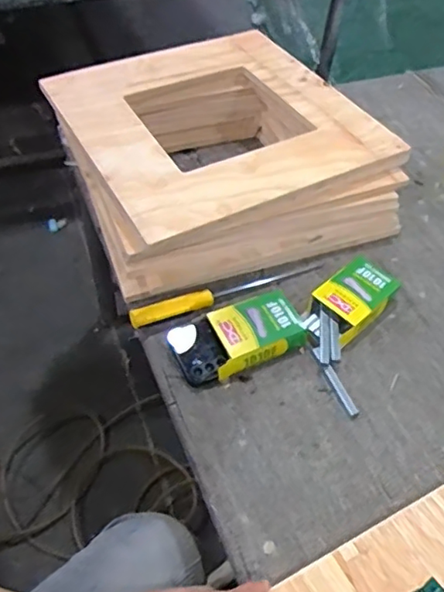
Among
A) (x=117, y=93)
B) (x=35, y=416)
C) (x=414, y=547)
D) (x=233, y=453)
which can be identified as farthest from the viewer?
(x=35, y=416)

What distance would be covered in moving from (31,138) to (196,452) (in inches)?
49.56

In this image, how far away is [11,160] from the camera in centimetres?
170.7

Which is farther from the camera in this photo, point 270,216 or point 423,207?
point 423,207

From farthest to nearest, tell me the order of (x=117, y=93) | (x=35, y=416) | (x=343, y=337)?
(x=35, y=416) → (x=117, y=93) → (x=343, y=337)

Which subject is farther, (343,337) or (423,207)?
(423,207)

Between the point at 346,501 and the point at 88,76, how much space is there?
29.10 inches

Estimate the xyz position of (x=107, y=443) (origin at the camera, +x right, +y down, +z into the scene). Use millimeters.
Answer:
(-237, 303, 1210)

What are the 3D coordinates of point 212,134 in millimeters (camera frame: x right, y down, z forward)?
(-17, -282, 1022)

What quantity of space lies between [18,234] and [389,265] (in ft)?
3.504

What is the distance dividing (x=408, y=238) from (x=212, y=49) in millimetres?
461

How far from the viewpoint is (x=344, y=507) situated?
0.636 m

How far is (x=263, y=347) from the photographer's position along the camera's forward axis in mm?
727

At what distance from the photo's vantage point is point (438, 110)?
1.165 m

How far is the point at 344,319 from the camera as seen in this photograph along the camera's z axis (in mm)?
768

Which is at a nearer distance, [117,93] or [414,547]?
[414,547]

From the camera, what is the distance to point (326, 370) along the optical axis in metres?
0.736

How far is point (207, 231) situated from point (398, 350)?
29.7 centimetres

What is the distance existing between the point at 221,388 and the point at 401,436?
0.720 ft

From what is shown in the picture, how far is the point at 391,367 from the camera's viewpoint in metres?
0.755

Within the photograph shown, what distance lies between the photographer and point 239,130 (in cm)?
103.5

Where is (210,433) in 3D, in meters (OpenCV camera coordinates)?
(-0.013, 0.159, 0.678)

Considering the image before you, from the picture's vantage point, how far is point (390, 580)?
1.875 ft
